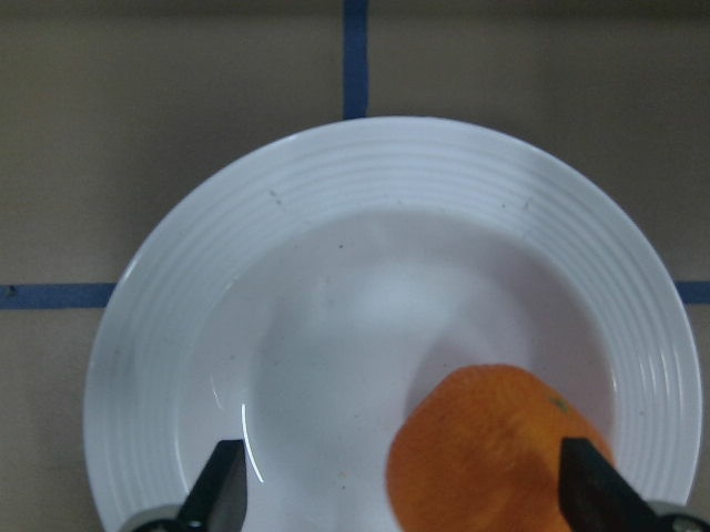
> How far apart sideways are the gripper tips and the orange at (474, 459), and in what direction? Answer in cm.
right by 2.5
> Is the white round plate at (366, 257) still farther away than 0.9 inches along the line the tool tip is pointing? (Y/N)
Y.
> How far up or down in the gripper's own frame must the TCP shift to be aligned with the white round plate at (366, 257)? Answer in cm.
up by 5.7
